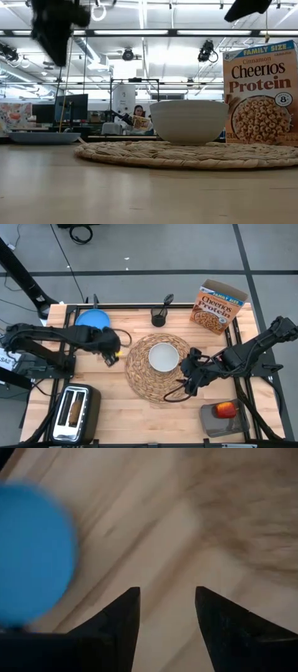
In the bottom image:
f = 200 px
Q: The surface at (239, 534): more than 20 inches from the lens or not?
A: Nope
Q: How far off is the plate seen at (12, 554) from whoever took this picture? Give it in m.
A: 0.309 metres
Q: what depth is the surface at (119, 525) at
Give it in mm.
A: 289 millimetres
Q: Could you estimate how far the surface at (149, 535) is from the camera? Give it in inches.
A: 11.1 inches
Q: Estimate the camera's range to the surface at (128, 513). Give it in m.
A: 0.286 metres
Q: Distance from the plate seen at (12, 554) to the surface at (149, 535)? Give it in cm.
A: 21.4 centimetres
